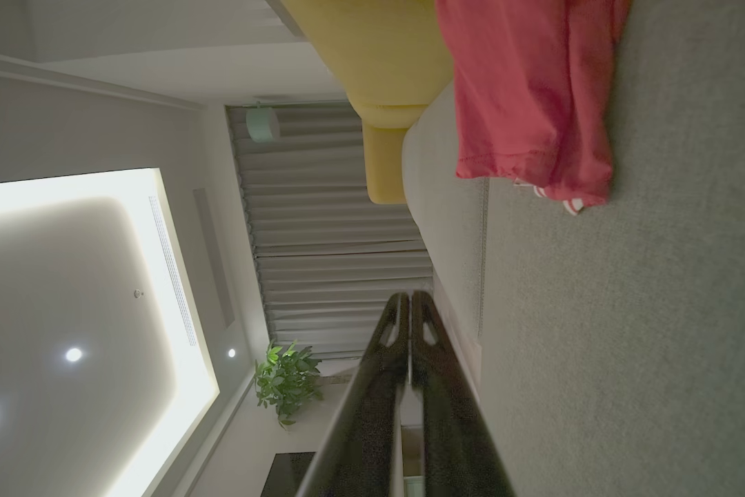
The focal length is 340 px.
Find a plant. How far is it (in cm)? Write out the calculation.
Position in the image: (285, 378)
Edge pixels: (286, 350), (290, 424)
Size in pixels = sqrt((290 - 286)**2 + (424 - 350)**2) = 74 px
True size ~ 71.7 cm
Depth = focal length * true size / size in pixels = 340 * 71.7 / 74 = 329.4 cm
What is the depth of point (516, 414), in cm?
30.3
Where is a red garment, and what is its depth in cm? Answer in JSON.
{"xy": [530, 45], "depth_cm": 16.7}
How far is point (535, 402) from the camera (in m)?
0.259
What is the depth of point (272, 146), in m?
3.469
